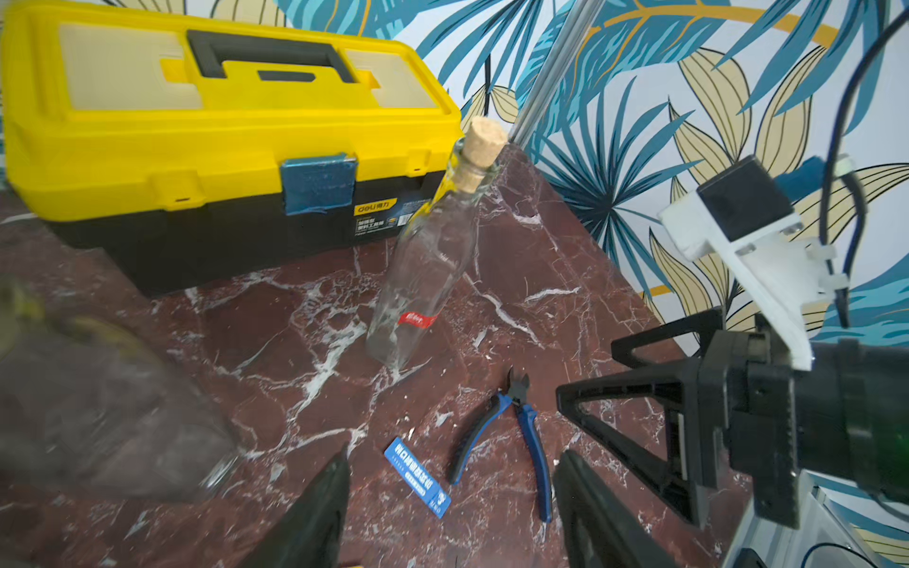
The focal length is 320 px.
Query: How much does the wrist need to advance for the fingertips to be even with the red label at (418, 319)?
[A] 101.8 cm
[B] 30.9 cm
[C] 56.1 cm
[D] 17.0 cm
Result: [D] 17.0 cm
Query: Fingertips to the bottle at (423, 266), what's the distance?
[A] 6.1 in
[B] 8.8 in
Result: [A] 6.1 in
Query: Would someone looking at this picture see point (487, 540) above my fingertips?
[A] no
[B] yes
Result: [A] no
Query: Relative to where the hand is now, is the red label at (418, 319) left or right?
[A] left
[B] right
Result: [A] left
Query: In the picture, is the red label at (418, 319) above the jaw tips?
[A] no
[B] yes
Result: [B] yes
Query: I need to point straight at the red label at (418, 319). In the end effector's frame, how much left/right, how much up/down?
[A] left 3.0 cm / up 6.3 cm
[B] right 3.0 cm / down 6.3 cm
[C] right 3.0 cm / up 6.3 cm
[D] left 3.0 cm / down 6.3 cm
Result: [D] left 3.0 cm / down 6.3 cm
